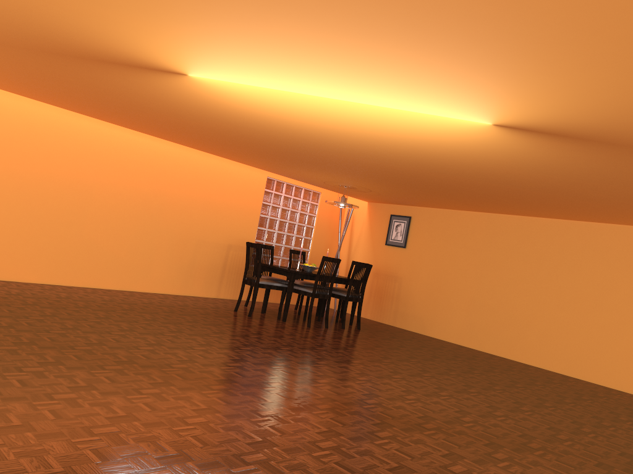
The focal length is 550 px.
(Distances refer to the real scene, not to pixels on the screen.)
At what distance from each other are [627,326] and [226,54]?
505 centimetres

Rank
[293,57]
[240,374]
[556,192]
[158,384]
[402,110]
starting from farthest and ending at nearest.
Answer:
[556,192] > [240,374] > [402,110] > [158,384] > [293,57]

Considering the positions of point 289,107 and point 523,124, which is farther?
point 289,107

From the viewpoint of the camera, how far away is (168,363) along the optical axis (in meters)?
3.35

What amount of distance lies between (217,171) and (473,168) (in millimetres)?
3556

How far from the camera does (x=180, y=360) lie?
11.4ft

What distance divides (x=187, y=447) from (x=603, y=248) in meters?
5.30

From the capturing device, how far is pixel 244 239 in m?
7.30

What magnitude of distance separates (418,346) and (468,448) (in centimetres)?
337

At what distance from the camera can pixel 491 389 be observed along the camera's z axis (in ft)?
14.6

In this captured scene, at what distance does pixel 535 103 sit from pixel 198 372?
2.35m

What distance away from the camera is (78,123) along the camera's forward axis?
5640 mm

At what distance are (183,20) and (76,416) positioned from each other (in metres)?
1.72

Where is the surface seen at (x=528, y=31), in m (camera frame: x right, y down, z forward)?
(0.73, -0.70, 1.88)

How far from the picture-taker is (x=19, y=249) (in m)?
5.38

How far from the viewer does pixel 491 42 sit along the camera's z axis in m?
2.01

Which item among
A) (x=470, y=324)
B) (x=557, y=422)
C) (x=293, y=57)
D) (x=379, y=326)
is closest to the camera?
(x=293, y=57)

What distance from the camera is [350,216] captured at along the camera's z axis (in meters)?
8.13

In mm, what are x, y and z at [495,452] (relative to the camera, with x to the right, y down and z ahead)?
(909, 1098, 2785)

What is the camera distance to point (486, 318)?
266 inches

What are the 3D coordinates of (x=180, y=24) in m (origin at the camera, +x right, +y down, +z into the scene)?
(-0.60, -0.94, 2.41)

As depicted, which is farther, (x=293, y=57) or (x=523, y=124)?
(x=523, y=124)
